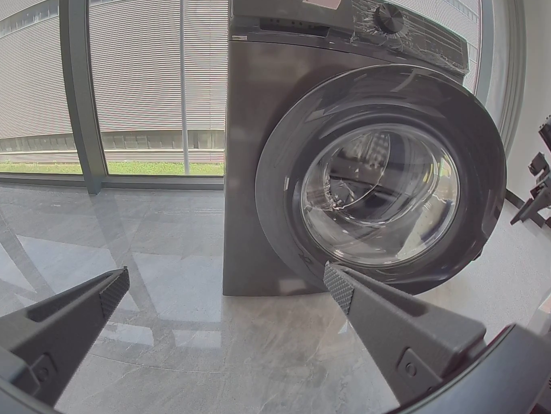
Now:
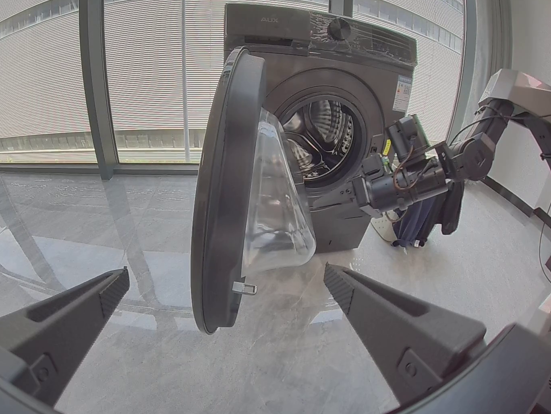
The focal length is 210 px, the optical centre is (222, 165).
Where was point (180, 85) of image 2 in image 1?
[179, 87]
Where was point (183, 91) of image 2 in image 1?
[181, 93]
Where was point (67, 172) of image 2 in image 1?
[54, 184]
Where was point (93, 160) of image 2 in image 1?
[79, 169]
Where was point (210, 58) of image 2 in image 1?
[211, 58]
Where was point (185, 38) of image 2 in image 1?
[184, 38]
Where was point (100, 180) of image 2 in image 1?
[85, 192]
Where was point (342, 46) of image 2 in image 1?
[393, 41]
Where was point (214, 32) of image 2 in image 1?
[215, 32]
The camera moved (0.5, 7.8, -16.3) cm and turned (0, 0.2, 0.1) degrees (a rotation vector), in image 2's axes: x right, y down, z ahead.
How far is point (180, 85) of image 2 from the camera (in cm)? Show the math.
Same point in image 1: (179, 87)
Lens distortion: small
Without the rotation = (179, 87) rotated by (0, -0.2, -0.1) degrees = (178, 87)
Disparity in x = 178 - 180 = -2 px, too small to triangulate
Depth ~ 122.5 cm
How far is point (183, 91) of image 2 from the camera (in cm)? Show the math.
Same point in image 1: (181, 93)
Lens distortion: small
Without the rotation = (181, 93) rotated by (0, -0.2, -0.1) degrees = (180, 93)
Disparity in x = 180 - 183 = -3 px, too small to triangulate
Depth ~ 123.9 cm
